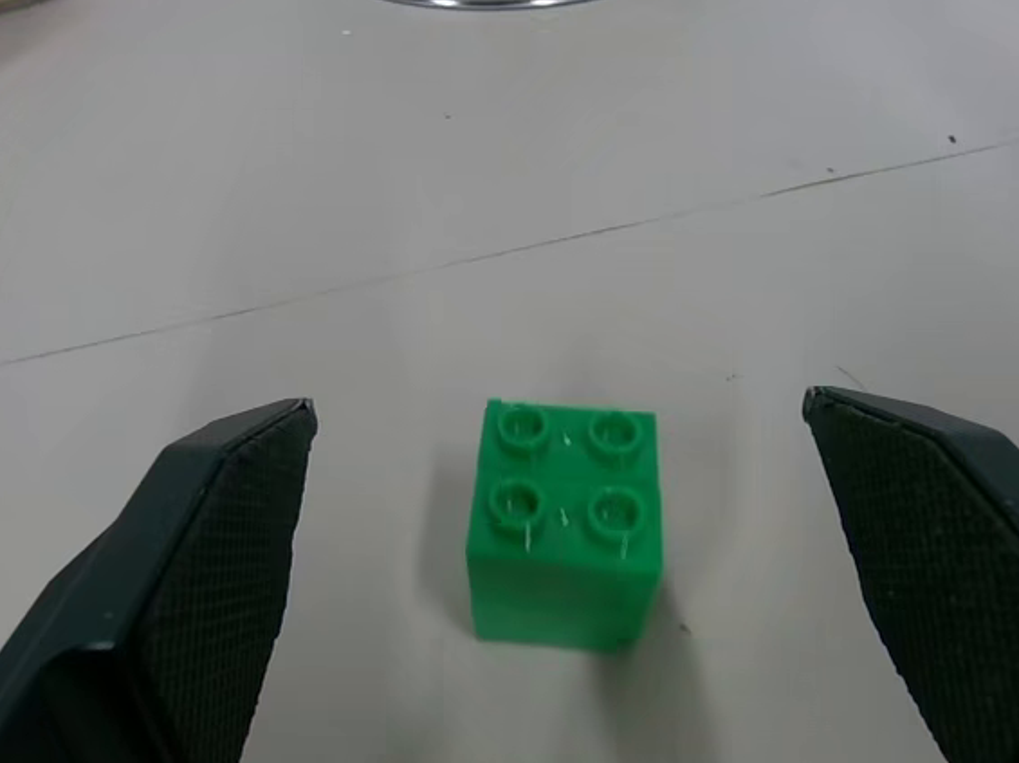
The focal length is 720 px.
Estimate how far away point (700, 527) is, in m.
0.16
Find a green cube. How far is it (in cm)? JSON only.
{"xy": [567, 520], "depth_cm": 12.2}
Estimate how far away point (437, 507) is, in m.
0.17
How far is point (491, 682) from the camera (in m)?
0.14
